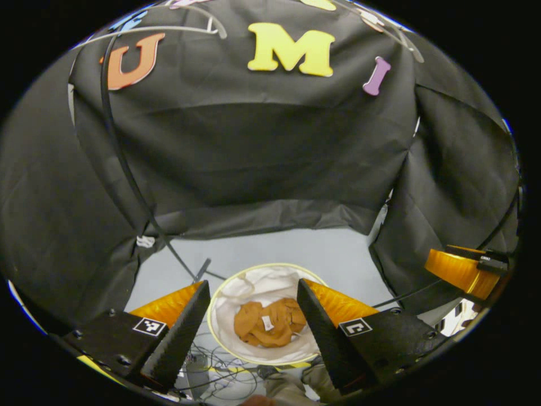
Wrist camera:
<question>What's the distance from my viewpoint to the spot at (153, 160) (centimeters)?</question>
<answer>about 58.3 cm</answer>
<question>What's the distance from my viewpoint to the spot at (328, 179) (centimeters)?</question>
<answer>about 85.2 cm</answer>
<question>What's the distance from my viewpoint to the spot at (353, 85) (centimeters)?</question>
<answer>about 48.8 cm</answer>
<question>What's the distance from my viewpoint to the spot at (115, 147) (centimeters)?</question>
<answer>about 24.6 cm</answer>
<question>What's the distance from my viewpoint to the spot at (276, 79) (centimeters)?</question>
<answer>about 45.8 cm</answer>
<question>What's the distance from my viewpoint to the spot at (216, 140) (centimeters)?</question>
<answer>about 59.7 cm</answer>
